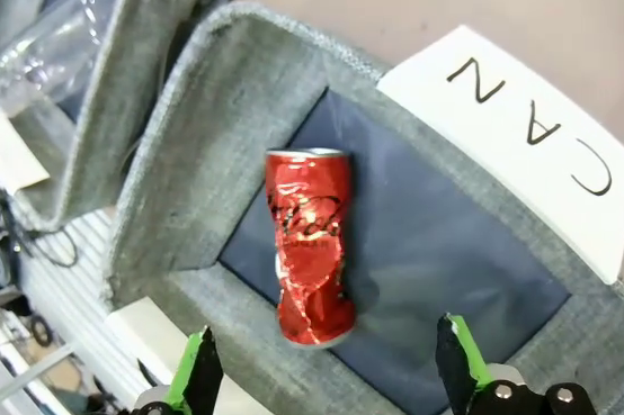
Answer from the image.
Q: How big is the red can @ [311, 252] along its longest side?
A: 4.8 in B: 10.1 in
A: A
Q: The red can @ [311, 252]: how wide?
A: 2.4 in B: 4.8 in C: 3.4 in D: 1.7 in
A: D
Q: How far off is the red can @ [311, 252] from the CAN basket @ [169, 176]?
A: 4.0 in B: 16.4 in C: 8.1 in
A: A
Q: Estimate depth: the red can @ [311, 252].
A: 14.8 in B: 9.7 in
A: B
